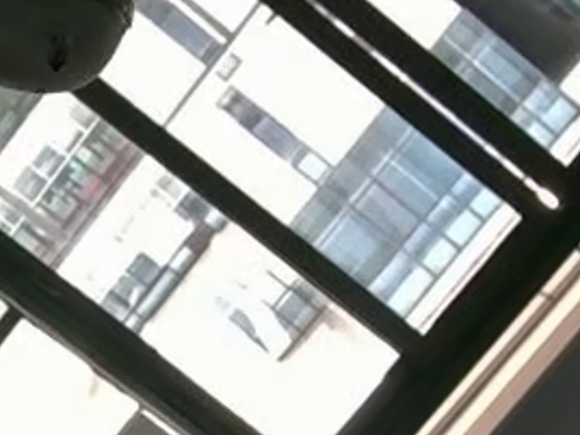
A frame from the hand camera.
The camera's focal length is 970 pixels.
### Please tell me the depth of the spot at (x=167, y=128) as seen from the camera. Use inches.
105.8 in.

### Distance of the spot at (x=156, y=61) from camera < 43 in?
No.

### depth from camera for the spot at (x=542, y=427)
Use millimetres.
2741 mm.

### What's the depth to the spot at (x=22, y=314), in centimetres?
260.6 cm.

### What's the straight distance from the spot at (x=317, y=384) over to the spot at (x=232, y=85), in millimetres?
856 mm.

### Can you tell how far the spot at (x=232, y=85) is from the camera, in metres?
2.716 m.

